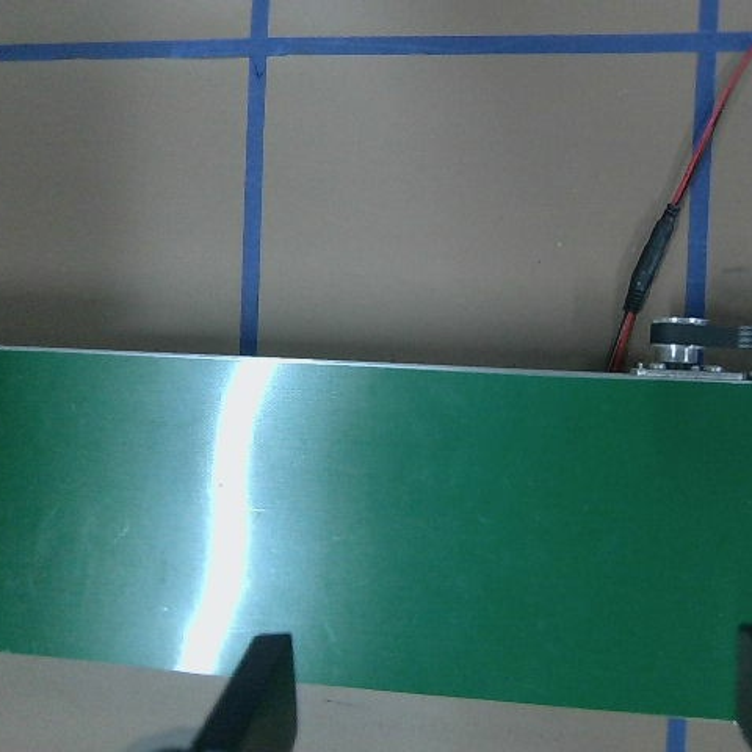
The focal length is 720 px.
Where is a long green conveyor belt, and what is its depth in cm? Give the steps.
Pixel: (555, 539)
Edges: (428, 693), (444, 370)
Span in the image = sqrt((444 - 428)^2 + (693 - 370)^2) = 323 px
Real span ≈ 15.0 cm
Depth = focal length * real span / span in the image = 720 * 15.0 / 323 = 33.4 cm
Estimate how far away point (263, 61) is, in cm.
39.8
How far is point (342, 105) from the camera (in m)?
0.394
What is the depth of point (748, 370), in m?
0.344
